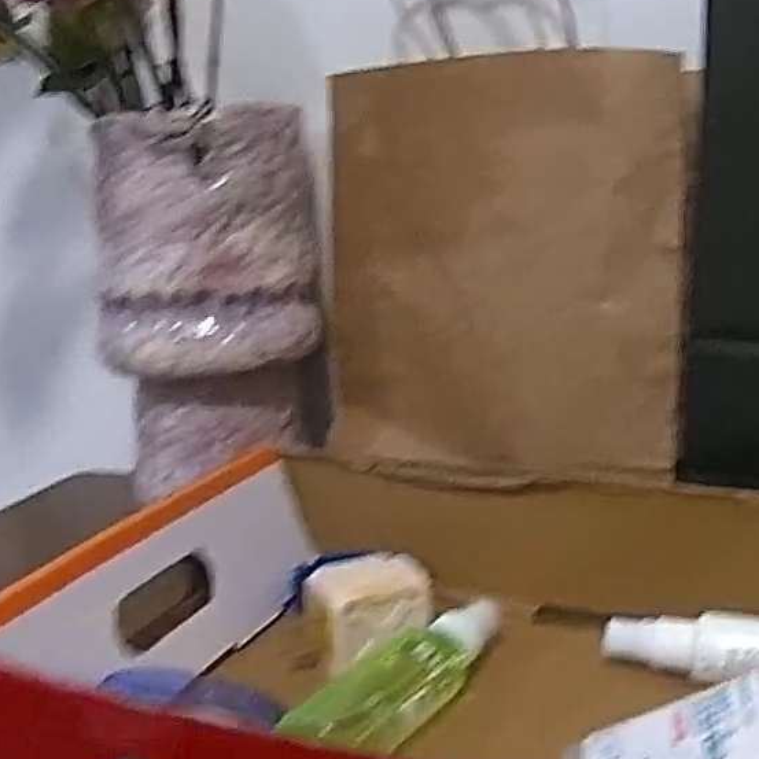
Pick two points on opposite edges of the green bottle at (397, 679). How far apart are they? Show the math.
Real size ≈ 3.5 cm
Edge pixels: (373, 647), (429, 721)
Apparent size = √((429 - 373)² + (721 - 647)²) = 93 px
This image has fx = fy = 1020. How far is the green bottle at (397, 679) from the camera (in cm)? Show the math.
Distance = focal length · real size / apparent size = 1020 · 3.5 / 93 = 38.4 cm
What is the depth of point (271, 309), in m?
0.542
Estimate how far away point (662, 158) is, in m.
0.489
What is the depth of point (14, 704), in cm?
27.8
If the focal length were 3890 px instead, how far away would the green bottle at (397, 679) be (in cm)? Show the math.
Distance = focal length · real size / apparent size = 3890 · 3.5 / 93 = 146.4 cm
